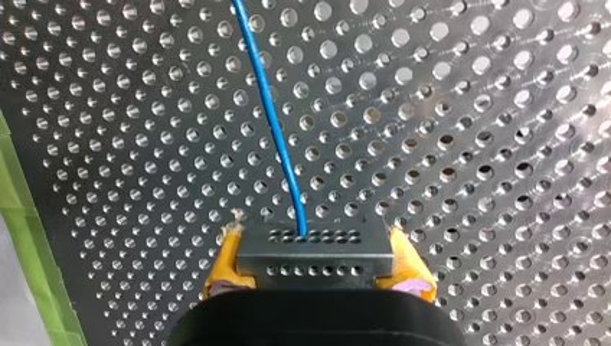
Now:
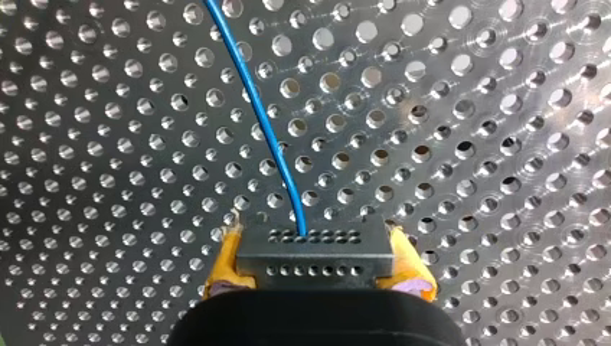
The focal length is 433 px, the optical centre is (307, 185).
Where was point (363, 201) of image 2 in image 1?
[397, 213]
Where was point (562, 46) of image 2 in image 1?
[566, 90]
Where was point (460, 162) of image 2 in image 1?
[480, 182]
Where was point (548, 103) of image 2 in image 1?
[555, 135]
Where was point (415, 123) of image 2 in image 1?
[443, 149]
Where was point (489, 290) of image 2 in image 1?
[506, 292]
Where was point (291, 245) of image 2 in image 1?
on the gripper
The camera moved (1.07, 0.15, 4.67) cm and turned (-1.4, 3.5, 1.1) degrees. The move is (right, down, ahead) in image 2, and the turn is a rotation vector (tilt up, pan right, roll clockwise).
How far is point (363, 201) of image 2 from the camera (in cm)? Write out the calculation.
Match in image 1: (397, 213)
Lens distortion: small
Corrected for the turn = (397, 213) rotated by (1.4, -3.5, -1.1) degrees = (370, 201)
Disparity in x = 370 - 363 = 7 px, too small to triangulate
Depth by eye: about 23.1 cm
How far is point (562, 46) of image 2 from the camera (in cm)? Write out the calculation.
Match in image 1: (566, 90)
Lens distortion: small
Corrected for the turn = (566, 90) rotated by (1.4, -3.5, -1.1) degrees = (531, 78)
Disparity in y = 78 - 46 = 32 px
Pixels from centre = 78 - 185 = -107 px
Depth = (focal length * move down - pixels from centre * move ahead) / disparity = (433 * 0.15 - (-107) * 4.67) / 32 = (64.95 - (-499.69)) / 32 = 564.64 / 32 = 17.6 cm
